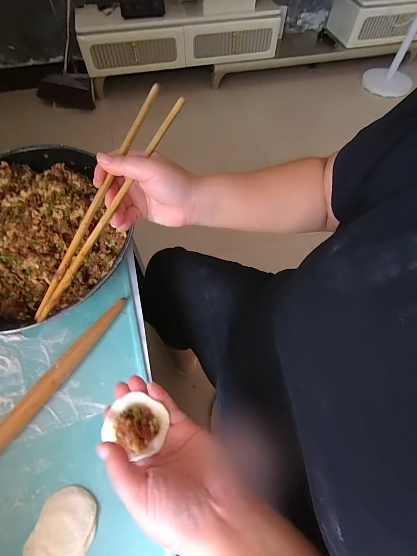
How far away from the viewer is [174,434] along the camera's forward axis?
0.235m

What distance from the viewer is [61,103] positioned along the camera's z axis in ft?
5.730

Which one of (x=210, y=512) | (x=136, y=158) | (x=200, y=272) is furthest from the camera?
(x=200, y=272)

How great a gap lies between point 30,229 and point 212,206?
29.3 centimetres

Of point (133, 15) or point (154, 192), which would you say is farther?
point (133, 15)

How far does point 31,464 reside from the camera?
1.096 ft

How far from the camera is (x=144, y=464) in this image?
0.226m

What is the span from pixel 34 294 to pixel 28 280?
0.90 inches

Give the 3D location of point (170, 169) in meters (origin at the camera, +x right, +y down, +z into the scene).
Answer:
(-0.038, -0.109, 0.272)

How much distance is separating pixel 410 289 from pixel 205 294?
1.143ft

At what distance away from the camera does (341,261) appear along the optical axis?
20.4cm

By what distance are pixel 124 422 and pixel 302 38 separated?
98.85 inches

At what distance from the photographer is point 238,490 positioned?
0.648 ft

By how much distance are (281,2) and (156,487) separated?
2242mm

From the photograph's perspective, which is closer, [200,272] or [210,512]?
[210,512]

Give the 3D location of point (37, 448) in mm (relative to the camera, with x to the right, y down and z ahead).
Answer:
(-216, 215, 342)

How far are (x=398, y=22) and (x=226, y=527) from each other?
2563 millimetres

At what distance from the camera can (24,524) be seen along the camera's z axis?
1.007 ft

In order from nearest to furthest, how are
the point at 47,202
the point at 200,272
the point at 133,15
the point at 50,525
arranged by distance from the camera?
the point at 50,525 < the point at 47,202 < the point at 200,272 < the point at 133,15

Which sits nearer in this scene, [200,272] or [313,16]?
[200,272]

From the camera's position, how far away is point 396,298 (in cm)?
16.8

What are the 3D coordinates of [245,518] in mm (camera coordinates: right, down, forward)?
(25, 165, 186)

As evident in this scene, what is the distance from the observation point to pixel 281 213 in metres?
0.343
